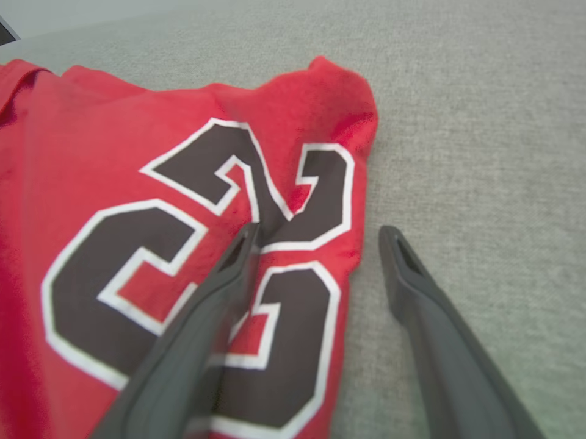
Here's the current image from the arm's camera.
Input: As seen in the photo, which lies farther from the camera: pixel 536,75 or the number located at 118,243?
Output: pixel 536,75
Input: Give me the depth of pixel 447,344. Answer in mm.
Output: 62mm
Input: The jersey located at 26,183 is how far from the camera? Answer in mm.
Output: 110mm
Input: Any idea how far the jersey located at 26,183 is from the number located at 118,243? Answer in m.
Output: 0.054m
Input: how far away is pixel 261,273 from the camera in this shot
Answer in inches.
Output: 3.6in
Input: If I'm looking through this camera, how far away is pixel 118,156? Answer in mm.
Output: 109mm
